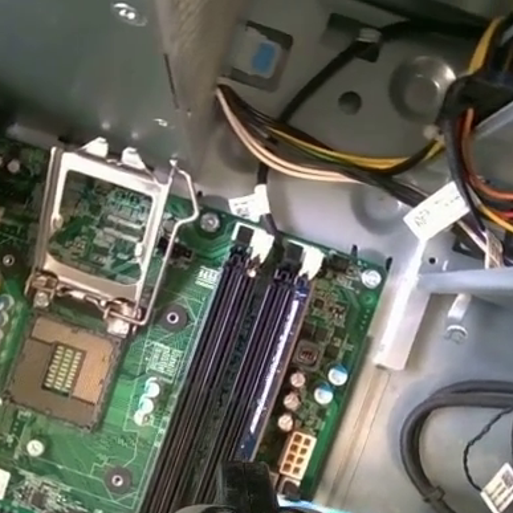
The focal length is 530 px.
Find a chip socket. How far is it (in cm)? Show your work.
Location: (65, 363)
Endpoints: (18, 356), (109, 386)
Apparent size = √((109 - 18)² + (386 - 356)²) = 96 px
True size ≈ 4.1 cm
Distance = focal length · true size / apparent size = 530 · 4.1 / 96 = 22.6 cm
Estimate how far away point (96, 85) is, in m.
0.140
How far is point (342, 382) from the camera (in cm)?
21.7
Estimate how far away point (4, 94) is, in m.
0.188
